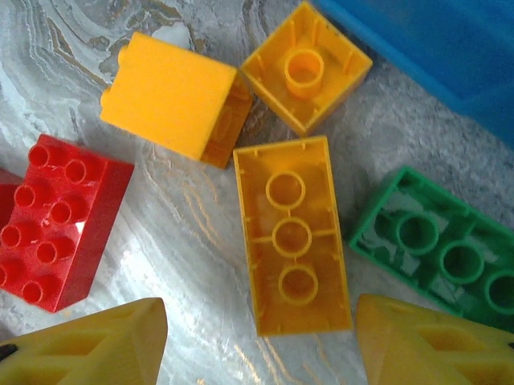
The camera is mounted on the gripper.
To centre the red lego at (56, 220) in the shot, which way should the camera pan, right or left?
Left

Hand placement for shoving the red lego at (56, 220) toward the gripper: right or left side of it, from the camera's view?
Left

If a reach ended at the long yellow lego at (293, 233) instead of the green lego at (441, 249), which way must the arm go to fix it, left or right?
Right

If the green lego at (441, 249) got shoved toward the long yellow lego at (293, 233), would it move to the right from the camera's view?
No

